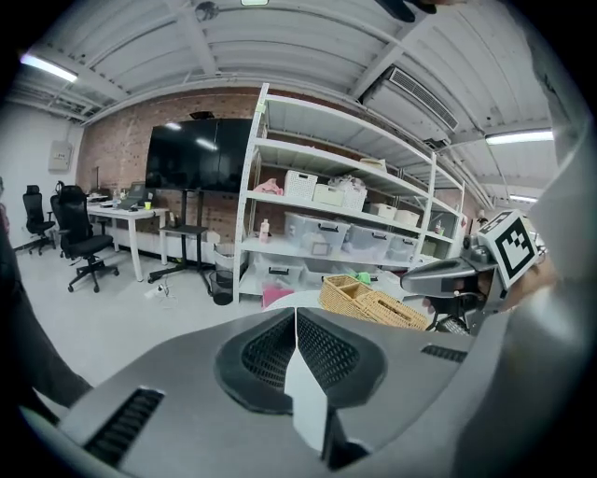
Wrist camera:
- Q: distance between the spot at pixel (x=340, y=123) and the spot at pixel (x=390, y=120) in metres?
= 1.18
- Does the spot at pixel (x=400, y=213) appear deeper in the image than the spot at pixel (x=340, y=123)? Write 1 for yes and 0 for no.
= 1
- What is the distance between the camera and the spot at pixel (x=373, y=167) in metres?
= 1.14
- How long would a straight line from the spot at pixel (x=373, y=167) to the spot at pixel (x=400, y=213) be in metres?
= 0.65
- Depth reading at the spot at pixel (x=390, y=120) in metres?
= 1.46
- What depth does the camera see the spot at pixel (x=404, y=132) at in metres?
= 1.54
